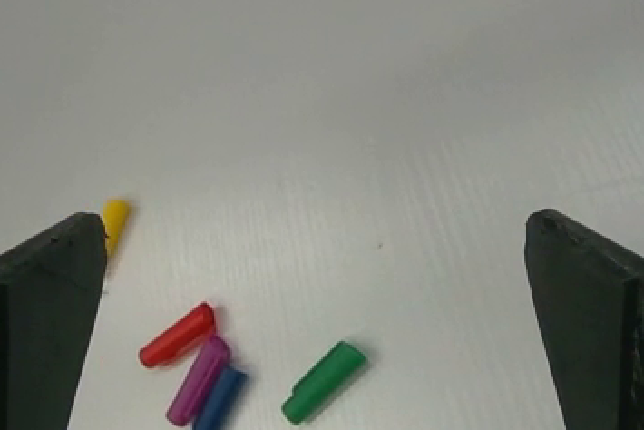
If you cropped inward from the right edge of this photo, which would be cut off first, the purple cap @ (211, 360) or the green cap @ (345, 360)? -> The green cap
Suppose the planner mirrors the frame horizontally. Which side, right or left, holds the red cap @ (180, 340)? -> Right
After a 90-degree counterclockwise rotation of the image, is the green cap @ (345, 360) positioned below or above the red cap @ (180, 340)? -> Above
